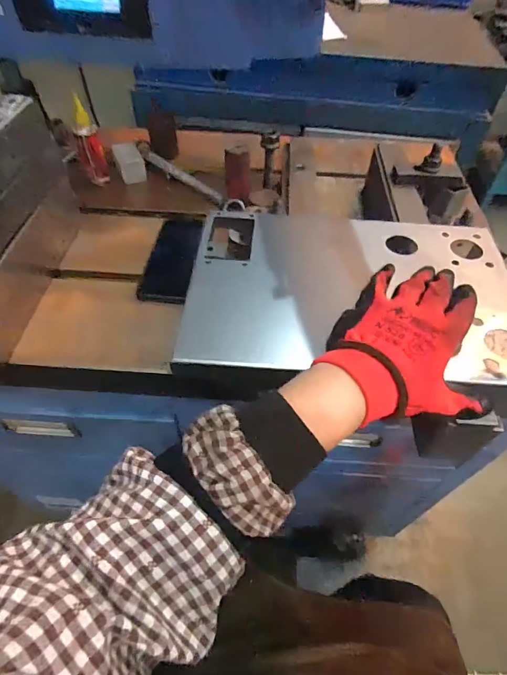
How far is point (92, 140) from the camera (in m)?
0.650
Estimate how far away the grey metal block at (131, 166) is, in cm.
71.4
